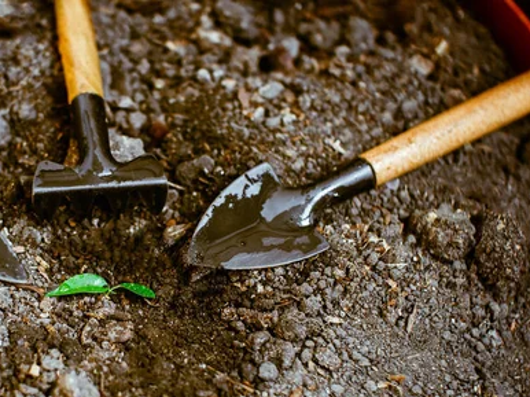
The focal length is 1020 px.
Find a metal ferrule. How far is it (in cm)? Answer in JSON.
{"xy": [92, 135], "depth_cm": 40.3}
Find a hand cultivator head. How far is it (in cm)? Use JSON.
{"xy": [98, 169], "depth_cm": 39.6}
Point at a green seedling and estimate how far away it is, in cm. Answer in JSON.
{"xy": [98, 287], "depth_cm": 38.9}
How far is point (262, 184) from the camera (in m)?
0.407
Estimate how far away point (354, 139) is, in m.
0.438
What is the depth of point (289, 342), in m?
0.380
